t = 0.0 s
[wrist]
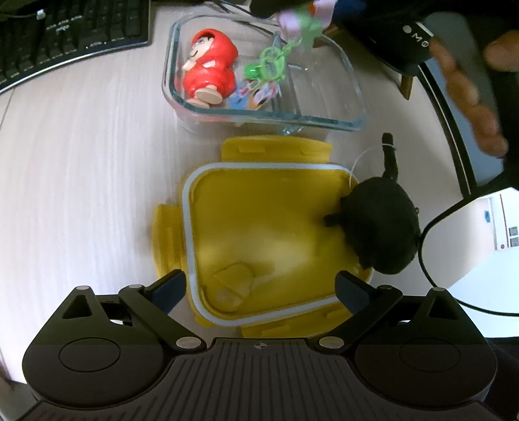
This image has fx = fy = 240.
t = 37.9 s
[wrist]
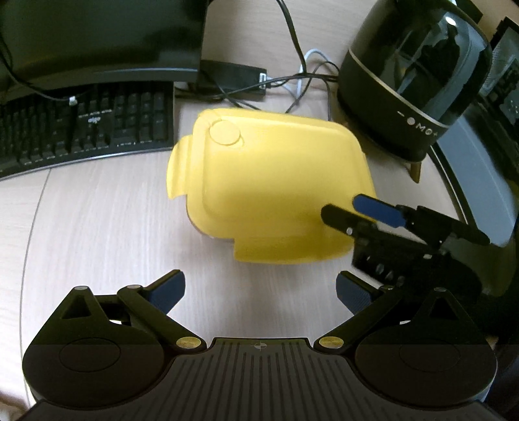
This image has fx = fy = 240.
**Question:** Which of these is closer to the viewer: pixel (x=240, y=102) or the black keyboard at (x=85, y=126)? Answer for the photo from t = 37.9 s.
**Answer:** The black keyboard at (x=85, y=126).

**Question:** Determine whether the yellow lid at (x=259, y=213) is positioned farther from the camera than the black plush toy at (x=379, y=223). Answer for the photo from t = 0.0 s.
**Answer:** Yes.

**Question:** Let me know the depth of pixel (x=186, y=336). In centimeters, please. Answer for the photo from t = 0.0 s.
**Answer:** 6.3 centimeters.

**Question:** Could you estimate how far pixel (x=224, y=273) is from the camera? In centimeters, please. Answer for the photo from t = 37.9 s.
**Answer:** 24.8 centimeters.

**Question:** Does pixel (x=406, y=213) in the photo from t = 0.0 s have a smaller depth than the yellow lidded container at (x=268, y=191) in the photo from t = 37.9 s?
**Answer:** Yes.

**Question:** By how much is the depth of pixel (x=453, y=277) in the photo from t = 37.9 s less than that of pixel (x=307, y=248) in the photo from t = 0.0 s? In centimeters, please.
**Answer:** 10.0 centimeters.

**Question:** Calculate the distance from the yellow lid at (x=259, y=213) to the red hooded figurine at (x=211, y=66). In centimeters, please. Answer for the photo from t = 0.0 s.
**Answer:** 13.8 centimeters.

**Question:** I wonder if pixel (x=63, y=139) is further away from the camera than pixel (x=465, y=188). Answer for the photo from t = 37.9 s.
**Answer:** No.

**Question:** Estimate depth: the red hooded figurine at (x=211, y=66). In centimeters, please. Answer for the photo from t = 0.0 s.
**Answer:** 17.8 centimeters.

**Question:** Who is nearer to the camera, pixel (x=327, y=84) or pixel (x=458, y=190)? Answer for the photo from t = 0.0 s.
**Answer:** Pixel (x=327, y=84).

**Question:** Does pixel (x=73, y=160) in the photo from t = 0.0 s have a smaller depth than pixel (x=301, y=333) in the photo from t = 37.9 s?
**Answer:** Yes.

